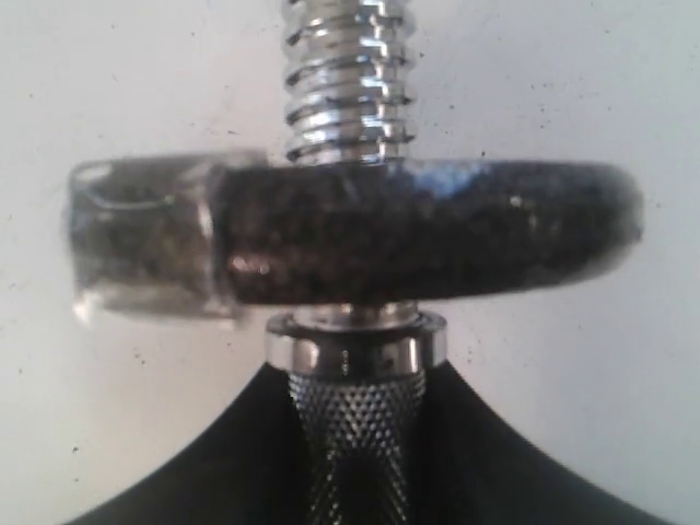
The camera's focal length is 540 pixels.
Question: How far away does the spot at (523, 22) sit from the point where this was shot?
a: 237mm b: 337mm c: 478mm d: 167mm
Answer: d

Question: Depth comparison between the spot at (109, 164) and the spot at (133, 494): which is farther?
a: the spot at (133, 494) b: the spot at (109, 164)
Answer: b

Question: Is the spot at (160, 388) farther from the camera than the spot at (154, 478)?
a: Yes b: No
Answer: a

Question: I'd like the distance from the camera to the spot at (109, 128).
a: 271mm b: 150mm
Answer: b

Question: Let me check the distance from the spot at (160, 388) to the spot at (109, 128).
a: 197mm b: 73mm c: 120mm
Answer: b

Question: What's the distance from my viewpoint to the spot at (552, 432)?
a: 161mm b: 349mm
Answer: a

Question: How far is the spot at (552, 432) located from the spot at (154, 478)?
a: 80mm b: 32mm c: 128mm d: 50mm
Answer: c

